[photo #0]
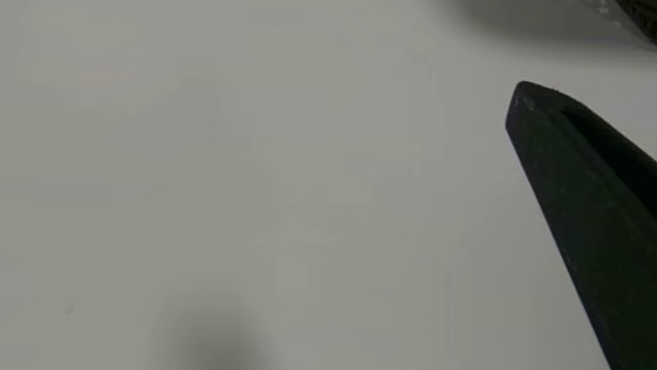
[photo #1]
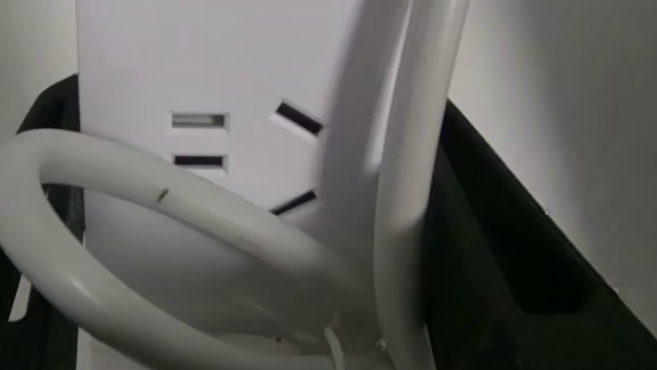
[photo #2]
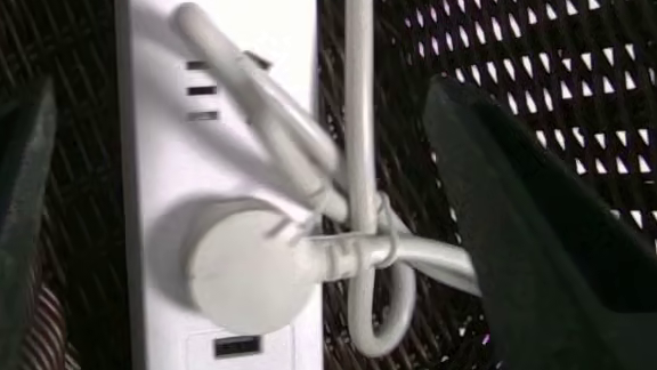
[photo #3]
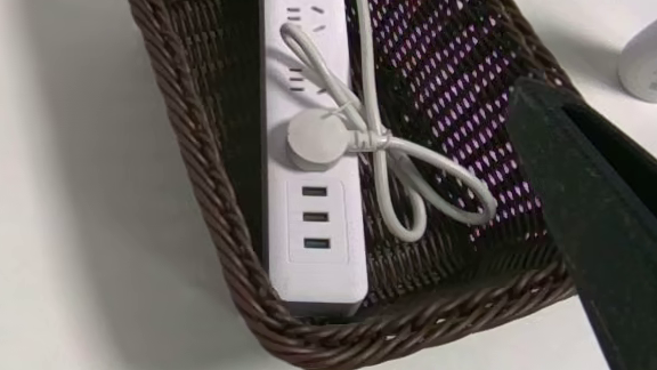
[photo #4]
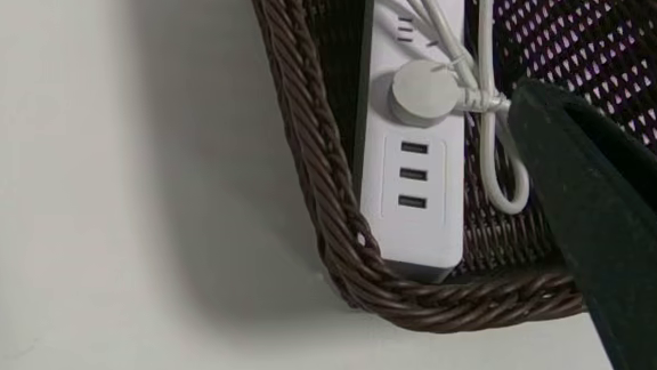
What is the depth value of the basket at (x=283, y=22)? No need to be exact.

32 cm

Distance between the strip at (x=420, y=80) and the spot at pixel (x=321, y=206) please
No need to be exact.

11 cm

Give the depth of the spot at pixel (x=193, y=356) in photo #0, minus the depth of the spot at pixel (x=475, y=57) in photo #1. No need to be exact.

-9 cm

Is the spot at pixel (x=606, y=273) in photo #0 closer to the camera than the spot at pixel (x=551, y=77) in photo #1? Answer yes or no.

yes

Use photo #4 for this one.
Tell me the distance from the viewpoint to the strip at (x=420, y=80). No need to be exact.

37 cm

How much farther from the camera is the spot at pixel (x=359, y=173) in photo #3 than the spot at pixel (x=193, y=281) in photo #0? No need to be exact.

22 cm

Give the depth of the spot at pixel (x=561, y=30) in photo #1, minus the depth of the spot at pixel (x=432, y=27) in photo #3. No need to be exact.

-15 cm

